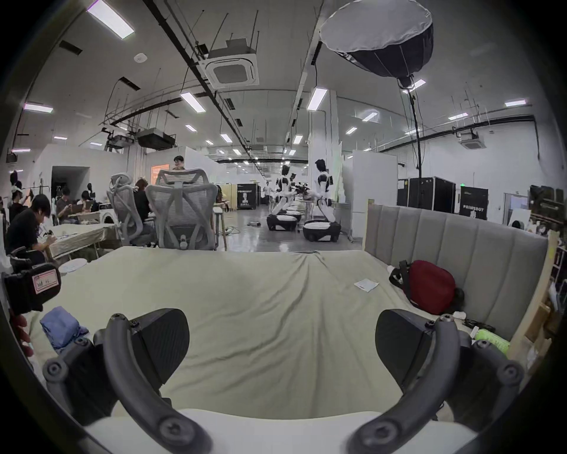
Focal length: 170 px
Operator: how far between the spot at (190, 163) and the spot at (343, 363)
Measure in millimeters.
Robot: 7529 millimeters.
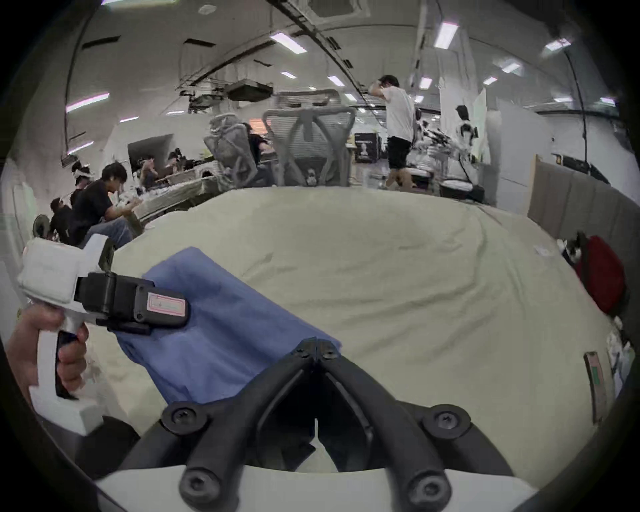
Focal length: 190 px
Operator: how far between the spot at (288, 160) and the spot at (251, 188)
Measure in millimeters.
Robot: 320 millimeters.
